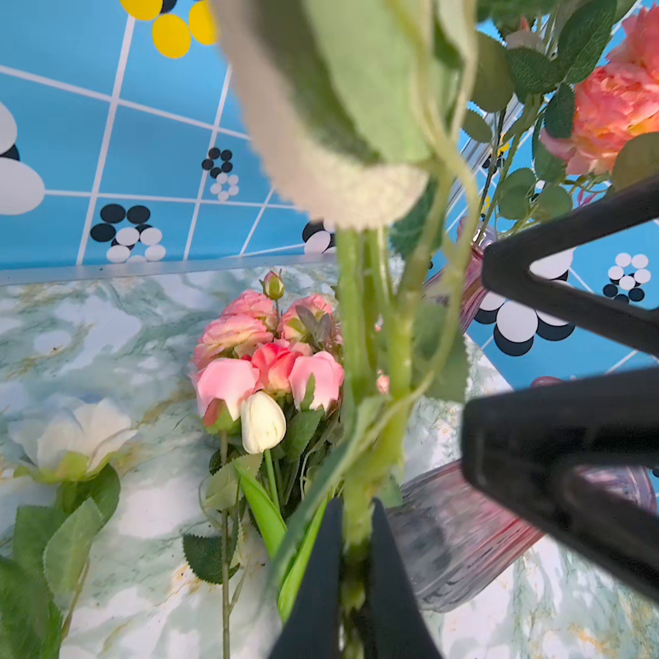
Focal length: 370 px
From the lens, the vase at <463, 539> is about 30 centimetres away.
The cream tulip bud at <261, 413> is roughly 4 centimetres across.
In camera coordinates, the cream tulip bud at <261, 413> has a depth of 31 centimetres.
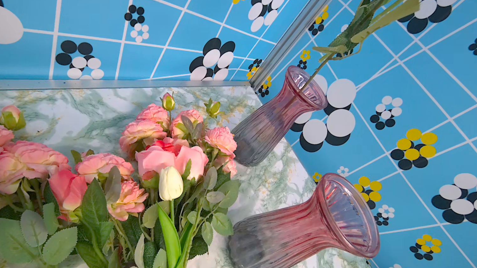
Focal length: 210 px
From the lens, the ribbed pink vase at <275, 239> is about 31 centimetres away.
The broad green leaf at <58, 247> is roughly 3 centimetres across.
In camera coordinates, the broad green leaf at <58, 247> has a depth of 24 centimetres.
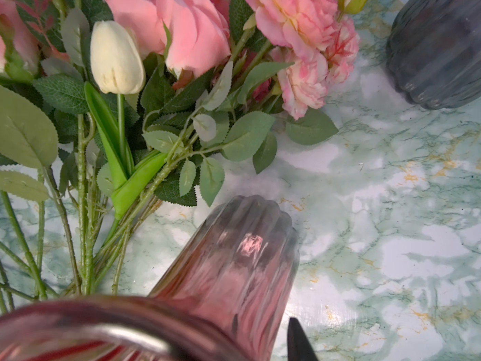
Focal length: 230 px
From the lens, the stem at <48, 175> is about 21 centimetres away.
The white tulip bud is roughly 4 centimetres across.
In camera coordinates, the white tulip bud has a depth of 16 centimetres.
